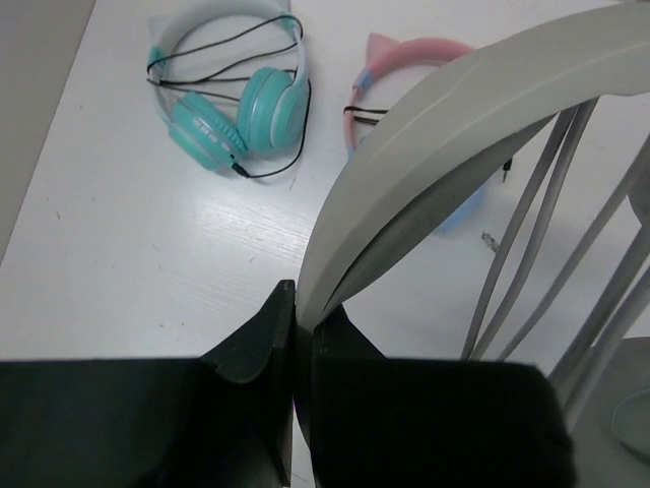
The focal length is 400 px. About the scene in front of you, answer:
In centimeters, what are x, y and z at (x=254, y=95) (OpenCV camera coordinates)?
(-6.9, -15.0, 39.1)

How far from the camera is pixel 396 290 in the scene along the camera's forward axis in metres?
0.457

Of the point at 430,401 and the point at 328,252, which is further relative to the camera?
the point at 328,252

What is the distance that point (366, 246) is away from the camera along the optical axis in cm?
9.3

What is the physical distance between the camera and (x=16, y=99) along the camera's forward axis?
42.7 cm

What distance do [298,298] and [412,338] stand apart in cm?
37.5

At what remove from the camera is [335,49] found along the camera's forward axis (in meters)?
0.463

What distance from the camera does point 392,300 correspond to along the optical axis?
45.8 cm

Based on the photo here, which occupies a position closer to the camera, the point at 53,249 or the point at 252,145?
the point at 252,145

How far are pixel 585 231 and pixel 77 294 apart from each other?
59.8cm

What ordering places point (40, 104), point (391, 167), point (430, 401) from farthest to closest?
point (40, 104)
point (391, 167)
point (430, 401)

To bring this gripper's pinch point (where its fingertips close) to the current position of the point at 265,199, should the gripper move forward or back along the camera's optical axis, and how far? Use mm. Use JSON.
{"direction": "forward", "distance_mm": 316}

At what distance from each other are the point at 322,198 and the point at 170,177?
0.600ft

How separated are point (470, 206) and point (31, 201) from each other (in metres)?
0.507

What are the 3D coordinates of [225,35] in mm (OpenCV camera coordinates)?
(-115, -247, 461)

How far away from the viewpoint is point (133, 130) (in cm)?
47.4

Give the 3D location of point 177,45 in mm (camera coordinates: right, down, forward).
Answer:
(-173, -237, 463)

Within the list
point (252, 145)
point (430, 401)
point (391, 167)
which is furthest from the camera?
point (252, 145)

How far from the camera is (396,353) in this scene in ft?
1.498

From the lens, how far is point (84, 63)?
47.8 centimetres

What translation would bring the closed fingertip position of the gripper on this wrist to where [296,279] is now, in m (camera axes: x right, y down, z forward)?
(-0.027, 0.020, 0.312)

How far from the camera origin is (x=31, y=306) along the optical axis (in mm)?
477

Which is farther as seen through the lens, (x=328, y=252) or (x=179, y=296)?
(x=179, y=296)

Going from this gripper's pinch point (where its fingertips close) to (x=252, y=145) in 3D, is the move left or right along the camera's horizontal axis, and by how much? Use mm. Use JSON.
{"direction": "left", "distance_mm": 70}

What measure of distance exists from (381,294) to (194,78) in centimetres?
33.5

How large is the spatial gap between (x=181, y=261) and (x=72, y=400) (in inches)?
18.19

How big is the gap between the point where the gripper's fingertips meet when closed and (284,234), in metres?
0.319
